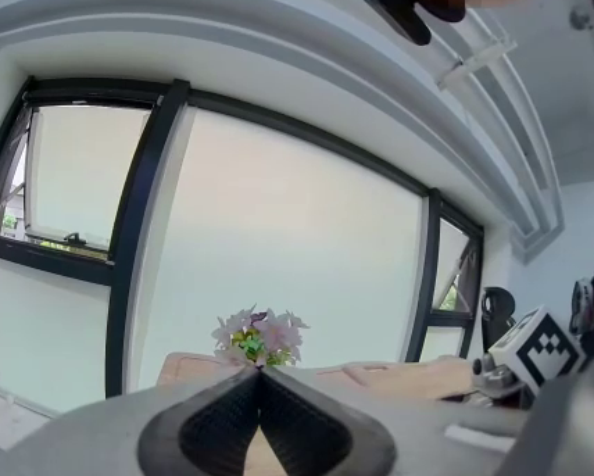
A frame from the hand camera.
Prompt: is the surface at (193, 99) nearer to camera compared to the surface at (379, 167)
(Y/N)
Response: Y

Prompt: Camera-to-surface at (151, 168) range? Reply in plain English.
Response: The surface at (151, 168) sits about 684mm away.

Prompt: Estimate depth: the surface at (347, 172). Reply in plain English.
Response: I'd estimate 1186mm.

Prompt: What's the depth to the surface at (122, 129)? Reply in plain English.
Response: Looks like 745mm.

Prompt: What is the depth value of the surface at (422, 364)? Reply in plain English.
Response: Somewhere near 772mm.

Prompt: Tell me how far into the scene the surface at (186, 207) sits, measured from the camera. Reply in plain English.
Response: Close to 821mm.

